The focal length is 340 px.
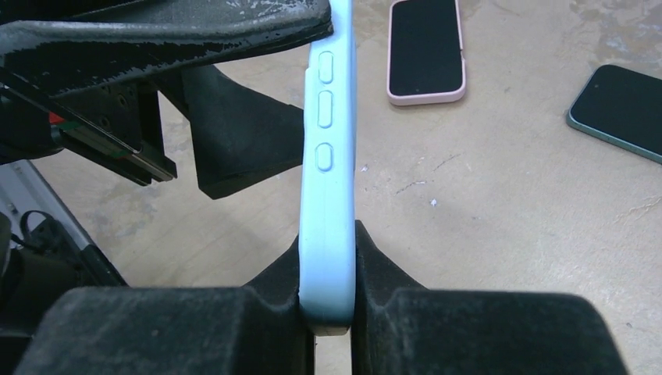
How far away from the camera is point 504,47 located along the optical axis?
1.123 ft

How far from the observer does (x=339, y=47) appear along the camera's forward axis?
97 millimetres

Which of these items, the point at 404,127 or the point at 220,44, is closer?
the point at 220,44

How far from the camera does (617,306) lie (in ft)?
0.748

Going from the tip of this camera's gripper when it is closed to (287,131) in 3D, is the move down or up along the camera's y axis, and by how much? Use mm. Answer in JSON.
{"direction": "up", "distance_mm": 46}

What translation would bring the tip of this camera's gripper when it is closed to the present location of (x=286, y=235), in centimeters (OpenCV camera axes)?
(-4.4, 2.3, 16.0)

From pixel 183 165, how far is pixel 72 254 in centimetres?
14.2

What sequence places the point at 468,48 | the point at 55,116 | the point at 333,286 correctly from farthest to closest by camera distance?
the point at 468,48
the point at 55,116
the point at 333,286

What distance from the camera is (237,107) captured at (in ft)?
0.583

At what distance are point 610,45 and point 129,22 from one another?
395mm

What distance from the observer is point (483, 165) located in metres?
0.294

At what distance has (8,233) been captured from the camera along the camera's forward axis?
0.256 meters

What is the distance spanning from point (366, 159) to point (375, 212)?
2.16 inches

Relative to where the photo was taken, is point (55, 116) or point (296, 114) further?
point (296, 114)

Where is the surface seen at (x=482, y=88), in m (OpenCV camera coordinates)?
(0.140, -0.101, 0.328)

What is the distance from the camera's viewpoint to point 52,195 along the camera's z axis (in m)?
0.402

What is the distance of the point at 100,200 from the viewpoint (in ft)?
1.262

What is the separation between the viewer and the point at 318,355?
25.9cm

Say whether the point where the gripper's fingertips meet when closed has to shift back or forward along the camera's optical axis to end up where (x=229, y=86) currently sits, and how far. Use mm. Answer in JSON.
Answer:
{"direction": "forward", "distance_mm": 32}

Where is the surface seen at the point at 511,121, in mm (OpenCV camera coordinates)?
(158, -65, 305)

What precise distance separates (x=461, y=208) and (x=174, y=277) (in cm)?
26.9

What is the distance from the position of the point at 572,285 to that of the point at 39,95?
304mm

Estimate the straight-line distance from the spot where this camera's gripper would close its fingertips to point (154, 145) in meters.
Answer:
0.102

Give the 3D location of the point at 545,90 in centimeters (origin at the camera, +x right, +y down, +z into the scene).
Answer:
(19.2, -9.5, 31.1)

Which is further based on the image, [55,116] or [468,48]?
[468,48]

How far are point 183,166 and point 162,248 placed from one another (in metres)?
0.095

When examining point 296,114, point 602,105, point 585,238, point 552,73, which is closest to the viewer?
point 296,114
